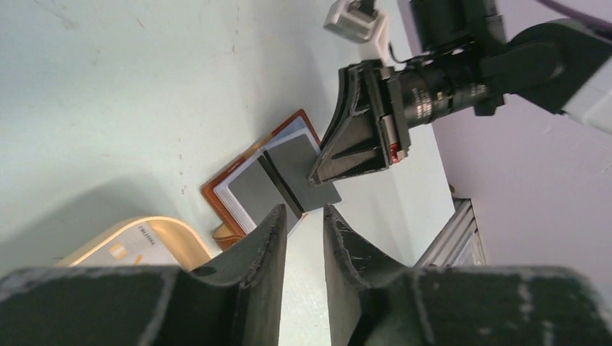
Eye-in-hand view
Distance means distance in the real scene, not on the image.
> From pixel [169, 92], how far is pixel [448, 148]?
approximately 571 mm
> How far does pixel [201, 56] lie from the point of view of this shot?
approximately 299 mm
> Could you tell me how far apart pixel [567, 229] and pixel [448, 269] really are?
approximately 728 mm
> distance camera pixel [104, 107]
approximately 243 mm
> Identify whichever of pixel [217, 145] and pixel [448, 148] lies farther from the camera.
pixel [448, 148]
